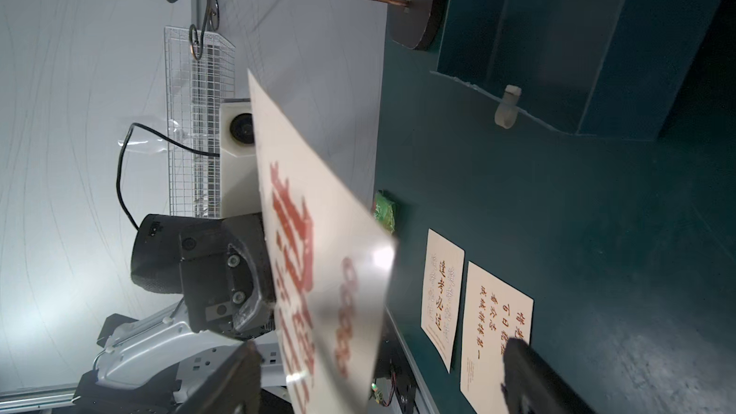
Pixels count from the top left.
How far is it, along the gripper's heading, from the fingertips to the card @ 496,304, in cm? 15.8
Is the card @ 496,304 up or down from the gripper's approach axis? down
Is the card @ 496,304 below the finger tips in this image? no
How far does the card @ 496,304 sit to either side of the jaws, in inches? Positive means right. 4.6
